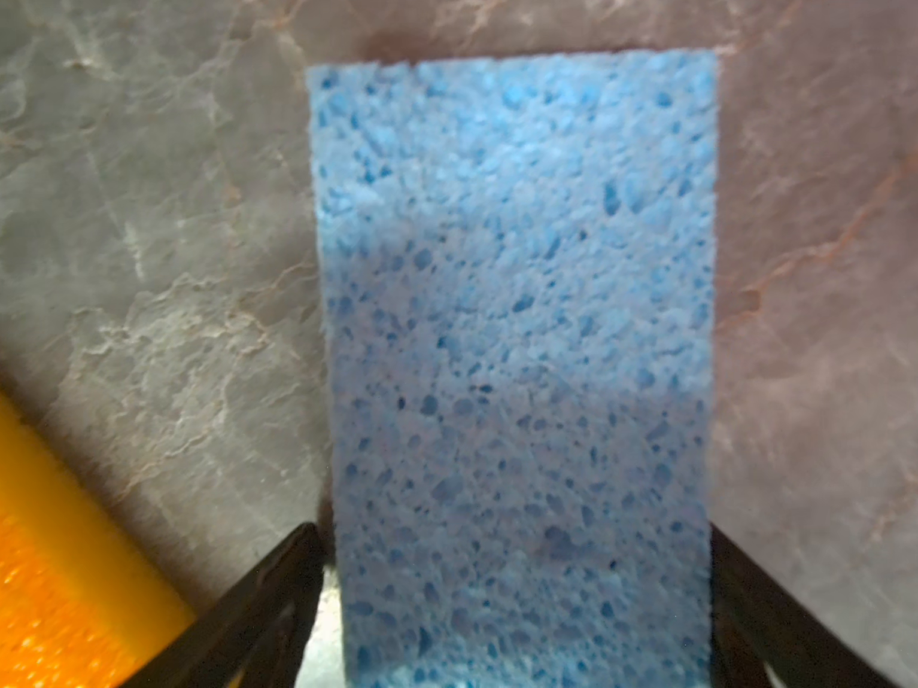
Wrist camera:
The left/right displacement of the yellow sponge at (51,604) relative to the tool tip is 9 cm left.
